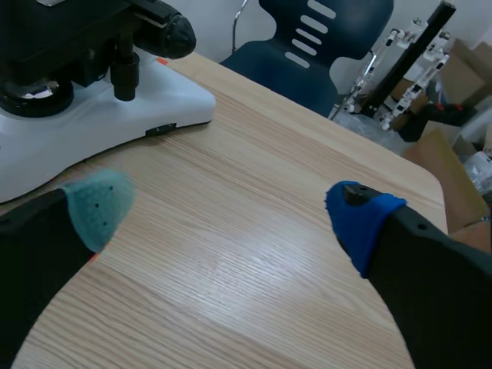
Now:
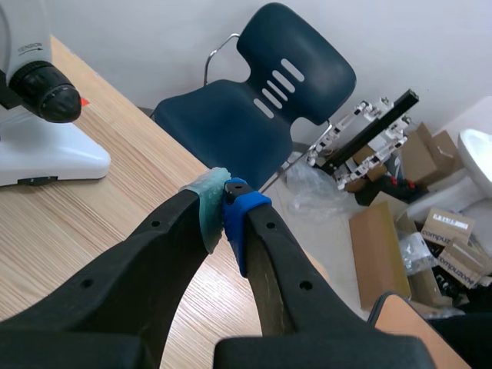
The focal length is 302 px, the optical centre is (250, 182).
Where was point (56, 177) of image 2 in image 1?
[175, 125]
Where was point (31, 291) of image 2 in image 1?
[194, 225]
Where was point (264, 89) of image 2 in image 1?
[293, 40]
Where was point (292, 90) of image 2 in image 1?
[325, 30]
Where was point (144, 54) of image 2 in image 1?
hidden
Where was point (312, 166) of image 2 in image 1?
[352, 113]
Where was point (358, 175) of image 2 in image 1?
[401, 110]
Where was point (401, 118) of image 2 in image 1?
[438, 36]
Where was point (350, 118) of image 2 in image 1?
[382, 51]
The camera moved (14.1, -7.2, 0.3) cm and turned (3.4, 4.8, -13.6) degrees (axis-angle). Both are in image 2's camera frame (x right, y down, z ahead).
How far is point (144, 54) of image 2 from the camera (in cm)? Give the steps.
Same point in image 1: hidden, so can't triangulate
Depth by eye ≈ 120.6 cm
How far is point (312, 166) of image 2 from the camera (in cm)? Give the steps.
Same point in image 1: (352, 113)
Lens distortion: small
With the camera's turn undone = (352, 113) rotated by (-3.4, -4.8, 13.6) degrees = (335, 155)
Shift in x = 335 - 312 = 23 px
Pixels from centre = 335 - 250 = 85 px
Depth = (focal length * move right - pixels from centre * move ahead) / shift = (302 * 14.1 - 85 * 0.3) / 23 = (4258.2 - 25.5) / 23 = 4232.7 / 23 = 184.0 cm
